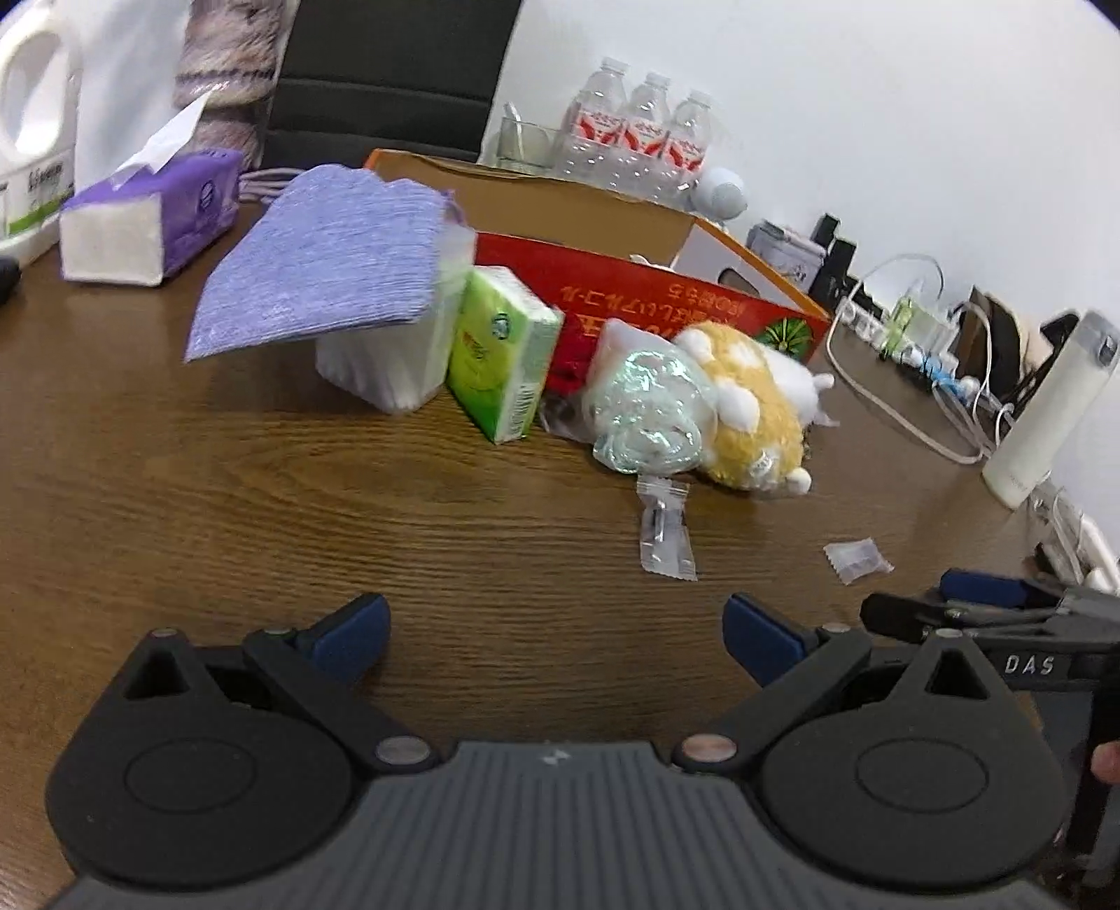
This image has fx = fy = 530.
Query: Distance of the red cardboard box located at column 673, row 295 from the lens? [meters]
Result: 0.286
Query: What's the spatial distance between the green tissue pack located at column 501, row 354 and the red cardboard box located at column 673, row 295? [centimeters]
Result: 13.3
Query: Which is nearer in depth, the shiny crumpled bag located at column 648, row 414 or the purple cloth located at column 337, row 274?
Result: purple cloth
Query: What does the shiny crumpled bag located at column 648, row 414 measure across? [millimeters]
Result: 60
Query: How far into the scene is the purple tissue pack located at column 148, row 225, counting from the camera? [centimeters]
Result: 22.0
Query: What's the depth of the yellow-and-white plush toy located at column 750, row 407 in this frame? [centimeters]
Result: 22.3
